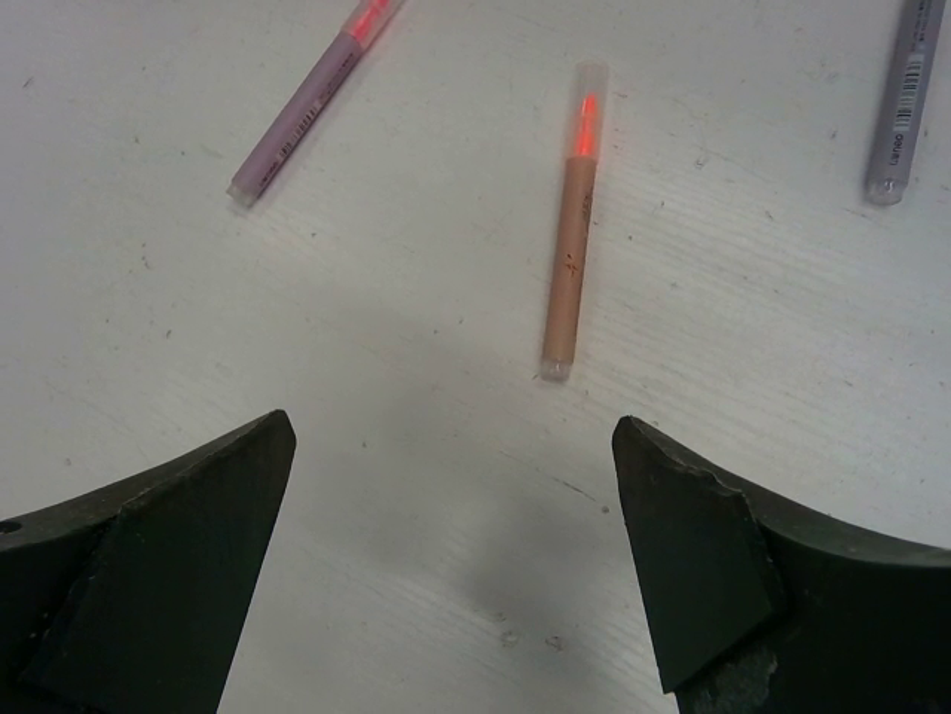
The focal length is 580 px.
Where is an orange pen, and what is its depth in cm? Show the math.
Position in the image: (589, 100)
Edge pixels: (555, 379), (594, 63)
Span in pixels = √((594 - 555)² + (379 - 63)²) = 318 px
Actual span ≈ 12.5 cm
Depth = focal length · actual span / span in pixels = 580 · 12.5 / 318 = 22.8 cm
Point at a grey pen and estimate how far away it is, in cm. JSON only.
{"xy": [902, 104], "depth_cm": 19.8}
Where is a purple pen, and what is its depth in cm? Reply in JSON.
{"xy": [269, 167], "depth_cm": 23.4}
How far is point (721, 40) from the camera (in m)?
0.221
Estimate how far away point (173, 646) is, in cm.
9.3
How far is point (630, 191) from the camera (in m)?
0.217
